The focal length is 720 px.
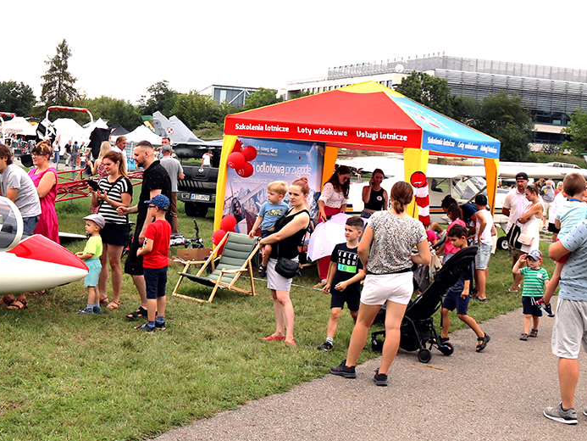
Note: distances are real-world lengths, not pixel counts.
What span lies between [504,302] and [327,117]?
3.95 m

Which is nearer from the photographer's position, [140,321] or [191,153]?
[140,321]

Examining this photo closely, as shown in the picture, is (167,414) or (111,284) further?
(111,284)

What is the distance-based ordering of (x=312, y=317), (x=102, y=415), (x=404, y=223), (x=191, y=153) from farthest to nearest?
(x=191, y=153)
(x=312, y=317)
(x=404, y=223)
(x=102, y=415)

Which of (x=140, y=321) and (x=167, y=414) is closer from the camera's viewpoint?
(x=167, y=414)

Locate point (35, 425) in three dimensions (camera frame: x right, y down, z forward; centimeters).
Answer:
(-158, 126, 431)

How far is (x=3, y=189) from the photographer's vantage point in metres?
7.28

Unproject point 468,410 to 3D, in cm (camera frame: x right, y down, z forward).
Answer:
(128, 140, 567)

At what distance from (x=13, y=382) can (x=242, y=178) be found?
786 centimetres

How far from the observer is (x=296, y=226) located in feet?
21.9

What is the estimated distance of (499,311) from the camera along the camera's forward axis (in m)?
10.2

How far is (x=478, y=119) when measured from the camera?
7751 centimetres

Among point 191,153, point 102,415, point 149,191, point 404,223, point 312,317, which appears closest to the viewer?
point 102,415

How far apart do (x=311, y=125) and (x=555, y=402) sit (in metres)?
6.96

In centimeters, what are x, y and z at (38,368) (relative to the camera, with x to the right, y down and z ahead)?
(-196, 114, 538)

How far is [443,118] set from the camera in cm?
1350

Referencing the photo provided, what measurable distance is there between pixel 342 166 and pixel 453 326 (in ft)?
13.6

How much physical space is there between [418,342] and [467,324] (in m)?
0.82

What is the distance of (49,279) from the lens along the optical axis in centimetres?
682

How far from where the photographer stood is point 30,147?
27206mm

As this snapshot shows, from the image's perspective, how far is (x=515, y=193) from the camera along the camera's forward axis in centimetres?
1365

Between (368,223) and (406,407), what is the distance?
56.7 inches

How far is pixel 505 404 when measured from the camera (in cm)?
589
